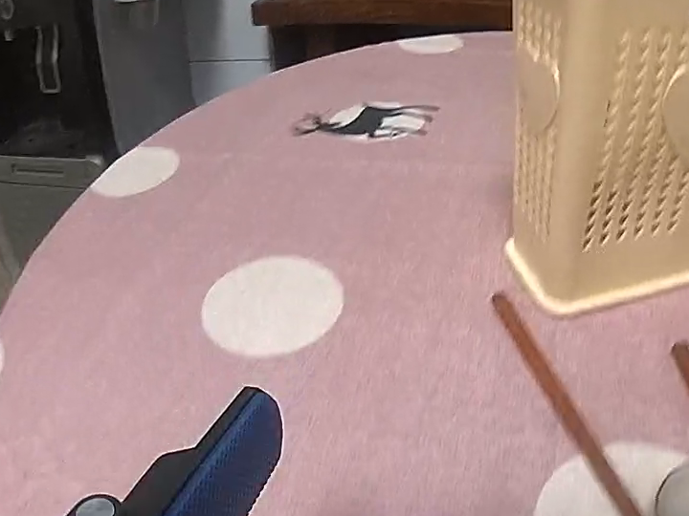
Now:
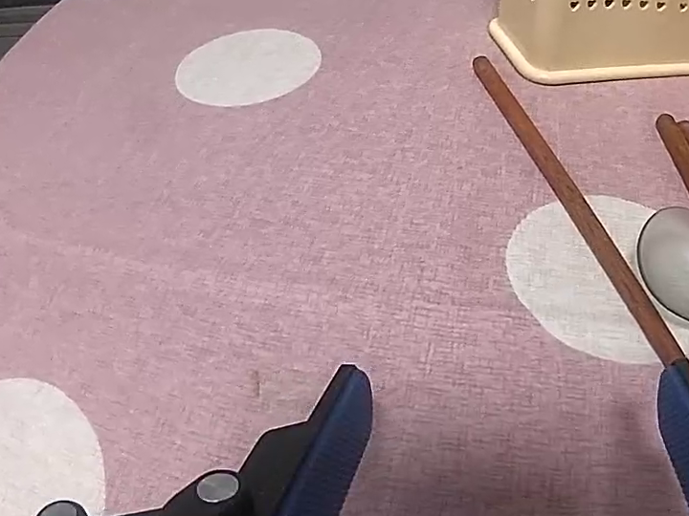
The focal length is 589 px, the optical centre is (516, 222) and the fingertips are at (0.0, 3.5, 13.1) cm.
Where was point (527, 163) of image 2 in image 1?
[549, 416]
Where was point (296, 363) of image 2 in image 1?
out of view
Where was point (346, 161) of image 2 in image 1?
[378, 424]
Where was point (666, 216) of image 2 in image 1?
[682, 473]
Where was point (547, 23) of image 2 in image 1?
[561, 262]
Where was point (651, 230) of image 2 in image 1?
[666, 491]
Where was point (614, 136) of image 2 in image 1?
[632, 372]
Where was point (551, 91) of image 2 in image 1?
[569, 324]
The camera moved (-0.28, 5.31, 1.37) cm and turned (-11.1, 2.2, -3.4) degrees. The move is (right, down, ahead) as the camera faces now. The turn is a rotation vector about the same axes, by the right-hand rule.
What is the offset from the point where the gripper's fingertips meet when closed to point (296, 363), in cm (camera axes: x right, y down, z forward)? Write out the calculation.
Same point in image 1: out of view, so can't triangulate
Depth by eye ≈ 14.5 cm
Right of the camera ≈ -5.8 cm
Down from the camera ≈ 3.8 cm
Offset = (right, down, depth) - fingertips = (-5.8, 3.8, 14.5) - (0.0, 3.5, 13.1) = (-5.8, 0.3, 1.4) cm
Is that point where the fingertips would close? no
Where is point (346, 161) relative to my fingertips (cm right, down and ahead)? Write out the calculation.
Same point in image 1: (378, 424)
Lens distortion: too large to triangulate
Depth by eye ≈ 20.4 cm
Right of the camera ≈ -6.1 cm
Down from the camera ≈ -2.2 cm
Offset = (right, down, depth) - fingertips = (-6.1, -2.2, 20.4) - (0.0, 3.5, 13.1) = (-6.1, -5.7, 7.3) cm
Is that point where the fingertips would close? no
